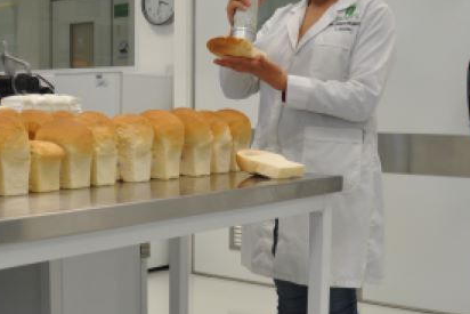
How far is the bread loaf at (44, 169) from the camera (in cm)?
150.0
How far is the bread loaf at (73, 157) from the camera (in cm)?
155.0
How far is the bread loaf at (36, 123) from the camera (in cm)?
164.4
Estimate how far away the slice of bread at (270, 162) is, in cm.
183.1
